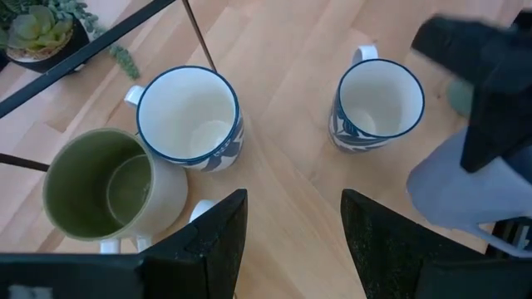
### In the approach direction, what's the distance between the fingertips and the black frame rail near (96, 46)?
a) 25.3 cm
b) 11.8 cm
b)

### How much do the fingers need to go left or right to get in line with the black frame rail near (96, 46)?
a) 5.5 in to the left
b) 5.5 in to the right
a)

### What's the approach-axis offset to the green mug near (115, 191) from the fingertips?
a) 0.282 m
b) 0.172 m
b)

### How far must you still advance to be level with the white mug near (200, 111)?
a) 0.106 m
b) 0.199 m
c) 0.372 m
b)

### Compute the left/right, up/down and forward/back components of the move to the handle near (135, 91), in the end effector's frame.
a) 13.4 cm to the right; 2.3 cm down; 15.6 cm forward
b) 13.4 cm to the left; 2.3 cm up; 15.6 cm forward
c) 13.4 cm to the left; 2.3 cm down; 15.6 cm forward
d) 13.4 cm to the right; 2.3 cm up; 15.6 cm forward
b)

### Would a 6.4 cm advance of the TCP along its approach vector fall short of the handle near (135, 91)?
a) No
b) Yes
b)

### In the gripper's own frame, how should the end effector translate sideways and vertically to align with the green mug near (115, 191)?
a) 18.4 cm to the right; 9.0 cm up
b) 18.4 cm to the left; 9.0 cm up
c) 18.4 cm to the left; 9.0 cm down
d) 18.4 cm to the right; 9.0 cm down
c)

